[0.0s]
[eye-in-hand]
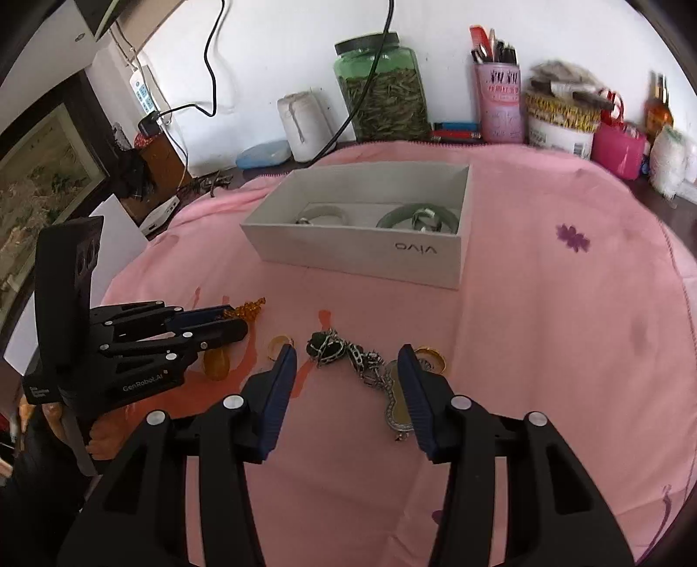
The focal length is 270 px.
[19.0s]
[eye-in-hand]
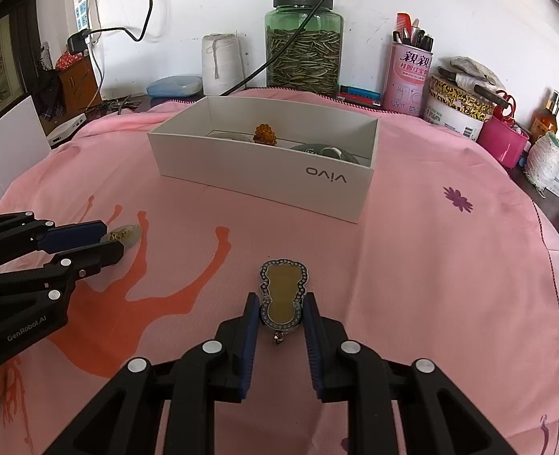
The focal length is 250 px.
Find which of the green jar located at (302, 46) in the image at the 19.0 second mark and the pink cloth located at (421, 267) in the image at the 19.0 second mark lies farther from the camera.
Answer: the green jar
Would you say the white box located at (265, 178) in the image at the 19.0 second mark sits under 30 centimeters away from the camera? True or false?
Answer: true
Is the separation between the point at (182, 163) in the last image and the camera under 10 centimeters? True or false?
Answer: false
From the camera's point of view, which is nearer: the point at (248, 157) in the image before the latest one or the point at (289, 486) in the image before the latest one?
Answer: the point at (289, 486) in the image before the latest one
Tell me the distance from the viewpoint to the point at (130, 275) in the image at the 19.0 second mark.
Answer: 14.0 centimeters
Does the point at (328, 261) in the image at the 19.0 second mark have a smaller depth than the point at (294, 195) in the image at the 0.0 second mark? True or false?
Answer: true
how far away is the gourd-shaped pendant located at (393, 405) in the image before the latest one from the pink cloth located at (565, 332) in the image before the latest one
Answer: 11.5 centimeters
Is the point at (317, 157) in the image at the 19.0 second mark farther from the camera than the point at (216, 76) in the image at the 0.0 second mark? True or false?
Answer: false
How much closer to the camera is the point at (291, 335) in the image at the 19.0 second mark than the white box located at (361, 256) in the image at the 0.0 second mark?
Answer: 6.9 centimeters
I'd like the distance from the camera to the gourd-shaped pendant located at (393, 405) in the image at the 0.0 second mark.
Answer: 13.1 centimeters
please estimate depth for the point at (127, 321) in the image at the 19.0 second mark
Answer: 11.8 centimeters
